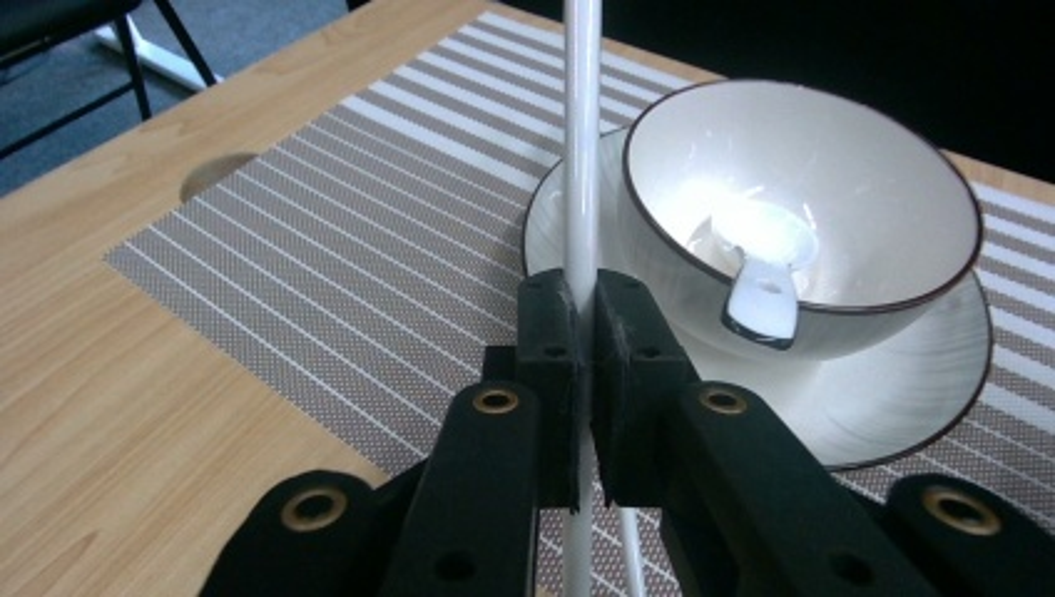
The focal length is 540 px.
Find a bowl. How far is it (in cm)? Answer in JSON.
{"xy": [799, 217], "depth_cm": 21.9}
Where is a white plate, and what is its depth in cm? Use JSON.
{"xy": [874, 404], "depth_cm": 19.5}
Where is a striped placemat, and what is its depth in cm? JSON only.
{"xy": [334, 264], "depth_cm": 24.7}
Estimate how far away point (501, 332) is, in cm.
22.6
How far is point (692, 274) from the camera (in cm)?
15.7
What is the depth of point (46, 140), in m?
1.229
